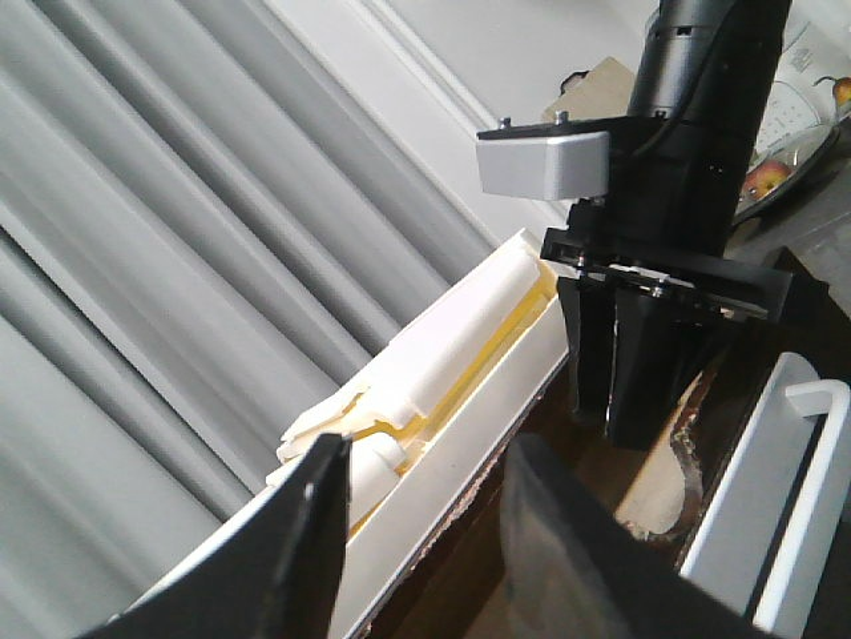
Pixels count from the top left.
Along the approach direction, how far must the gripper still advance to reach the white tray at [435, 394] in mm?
about 214 millimeters
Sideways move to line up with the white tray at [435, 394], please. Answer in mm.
right by 8 millimeters
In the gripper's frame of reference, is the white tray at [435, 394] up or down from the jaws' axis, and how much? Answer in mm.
down by 103 millimeters
